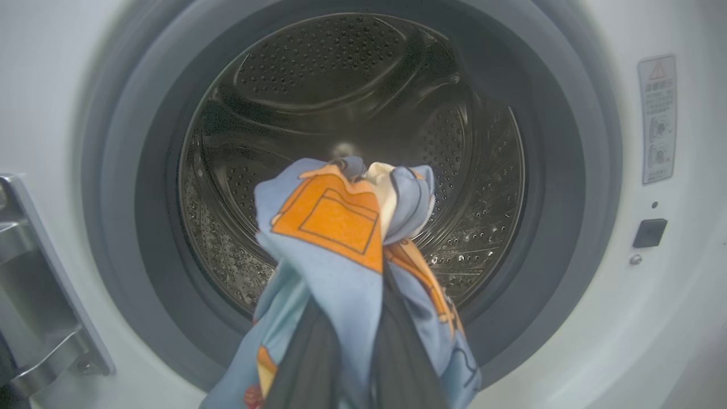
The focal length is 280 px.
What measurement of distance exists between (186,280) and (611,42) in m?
0.302

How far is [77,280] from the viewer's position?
0.525ft

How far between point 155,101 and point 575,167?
243 millimetres

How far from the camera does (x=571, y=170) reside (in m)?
0.183

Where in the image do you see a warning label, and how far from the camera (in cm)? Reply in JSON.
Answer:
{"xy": [656, 120], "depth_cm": 15.8}

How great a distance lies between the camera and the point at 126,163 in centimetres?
13.9

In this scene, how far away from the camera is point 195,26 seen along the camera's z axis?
0.121 metres

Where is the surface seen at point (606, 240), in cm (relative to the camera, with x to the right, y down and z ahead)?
(16.4, 1.4, 18.3)

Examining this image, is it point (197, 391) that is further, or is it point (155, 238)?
point (197, 391)

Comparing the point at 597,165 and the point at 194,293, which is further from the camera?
the point at 194,293

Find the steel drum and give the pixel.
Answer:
(363, 86)

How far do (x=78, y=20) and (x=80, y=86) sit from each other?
0.093 feet

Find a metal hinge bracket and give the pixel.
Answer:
(34, 284)

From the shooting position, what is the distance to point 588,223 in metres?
0.184

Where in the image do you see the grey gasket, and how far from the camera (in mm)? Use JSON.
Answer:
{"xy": [562, 171], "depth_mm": 191}

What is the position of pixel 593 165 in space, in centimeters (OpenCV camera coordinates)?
(14.1, -3.3, 16.6)

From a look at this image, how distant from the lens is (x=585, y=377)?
0.235 metres

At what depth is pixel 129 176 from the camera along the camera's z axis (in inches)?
5.58

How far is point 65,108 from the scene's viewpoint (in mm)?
127

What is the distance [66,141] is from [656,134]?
0.330m
